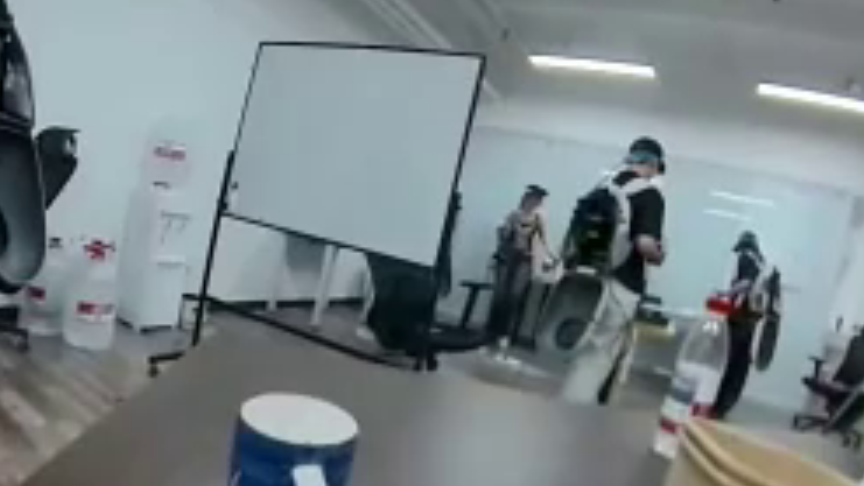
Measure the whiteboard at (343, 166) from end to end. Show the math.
Physical size ≈ 92.0 cm
Edges: (325, 240), (373, 50)
Apparent size = √((373 - 325)² + (240 - 50)²) = 196 px
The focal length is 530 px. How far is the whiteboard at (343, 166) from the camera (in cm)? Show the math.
Distance = focal length · physical size / apparent size = 530 · 92.0 / 196 = 248.8 cm
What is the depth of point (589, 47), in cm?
592.7
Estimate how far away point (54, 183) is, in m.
2.27
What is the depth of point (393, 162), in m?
2.30
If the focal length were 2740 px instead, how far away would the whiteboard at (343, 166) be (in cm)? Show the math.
Distance = focal length · physical size / apparent size = 2740 · 92.0 / 196 = 1286.1 cm
